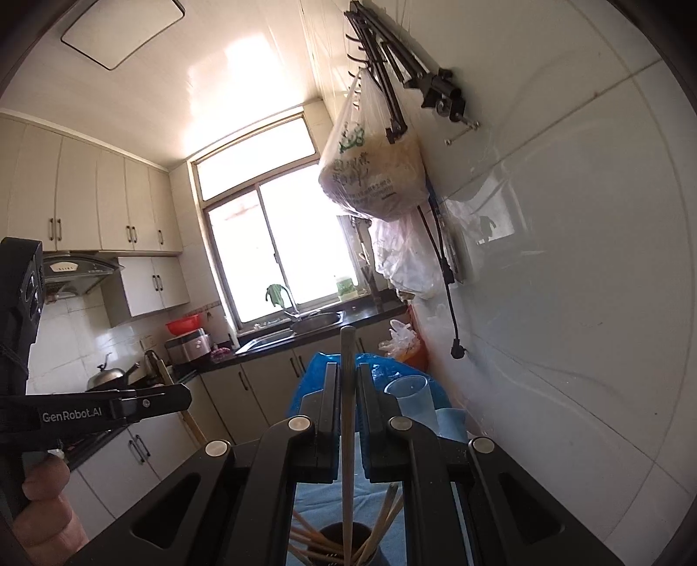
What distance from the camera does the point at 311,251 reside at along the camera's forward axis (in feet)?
6.916

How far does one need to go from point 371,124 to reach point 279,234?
1.770 m

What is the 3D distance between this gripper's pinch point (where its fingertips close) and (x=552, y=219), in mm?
256

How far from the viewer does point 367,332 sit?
4.952 ft

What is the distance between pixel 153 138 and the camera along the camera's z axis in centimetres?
140.4

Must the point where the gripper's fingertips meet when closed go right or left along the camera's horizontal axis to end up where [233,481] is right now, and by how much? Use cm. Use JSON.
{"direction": "left", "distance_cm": 3.2}

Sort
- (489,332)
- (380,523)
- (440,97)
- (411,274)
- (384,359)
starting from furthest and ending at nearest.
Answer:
(384,359) → (411,274) → (489,332) → (440,97) → (380,523)

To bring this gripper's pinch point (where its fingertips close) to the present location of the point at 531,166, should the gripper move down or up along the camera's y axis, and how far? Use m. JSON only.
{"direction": "up", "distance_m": 0.178}

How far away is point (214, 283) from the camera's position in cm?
208.0

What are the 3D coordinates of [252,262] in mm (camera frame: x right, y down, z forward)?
(-767, -330, 2158)

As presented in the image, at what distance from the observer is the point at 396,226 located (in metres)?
0.670

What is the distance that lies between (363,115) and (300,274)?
5.673 feet

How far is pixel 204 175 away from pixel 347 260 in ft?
5.253

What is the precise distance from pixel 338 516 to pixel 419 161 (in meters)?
0.668

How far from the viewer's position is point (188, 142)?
173.5 cm

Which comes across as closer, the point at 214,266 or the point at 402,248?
the point at 402,248

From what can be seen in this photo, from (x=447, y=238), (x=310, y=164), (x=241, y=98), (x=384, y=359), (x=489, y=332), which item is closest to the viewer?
(x=489, y=332)

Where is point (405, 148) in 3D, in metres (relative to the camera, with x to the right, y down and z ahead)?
(0.122, -0.302, 0.456)

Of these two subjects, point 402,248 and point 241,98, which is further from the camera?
point 241,98

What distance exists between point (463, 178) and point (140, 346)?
7.499 ft

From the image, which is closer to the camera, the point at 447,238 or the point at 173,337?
the point at 447,238

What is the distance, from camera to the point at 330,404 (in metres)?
0.088

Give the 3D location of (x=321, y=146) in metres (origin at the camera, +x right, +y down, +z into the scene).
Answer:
(-0.187, -1.297, 1.955)

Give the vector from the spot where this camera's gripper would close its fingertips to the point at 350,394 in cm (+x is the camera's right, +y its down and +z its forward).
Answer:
(0.2, 0.3, -1.8)

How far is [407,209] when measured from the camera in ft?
1.730

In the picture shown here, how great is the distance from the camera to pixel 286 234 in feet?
6.899

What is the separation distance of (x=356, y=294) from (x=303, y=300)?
0.444 metres
